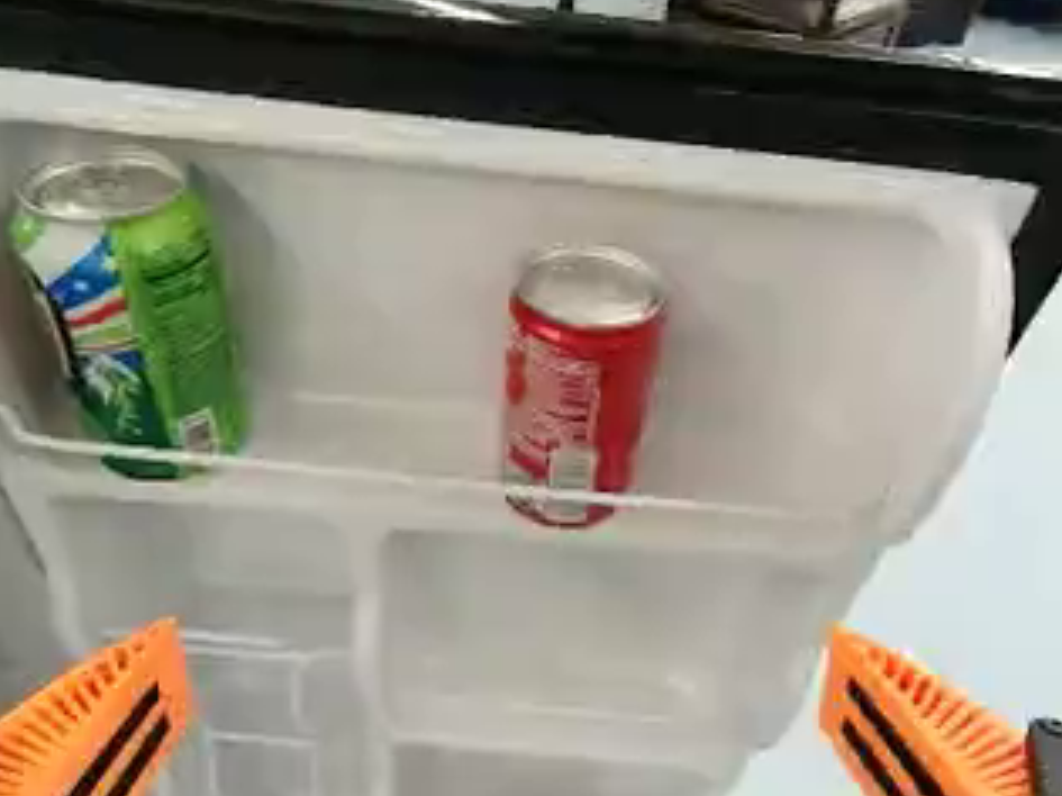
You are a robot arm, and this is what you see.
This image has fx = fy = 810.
The red can at pixel 581,382 lies at a distance from the swung-out fridge door at pixel 568,649 of about 8.9 inches.
Measured along its longest side, the red can at pixel 581,382 is about 4.3 inches.
The red can at pixel 581,382 measures 2.0 inches across.
Relative to the camera, the green can at pixel 150,308 sits at a depth of 10.8 inches.
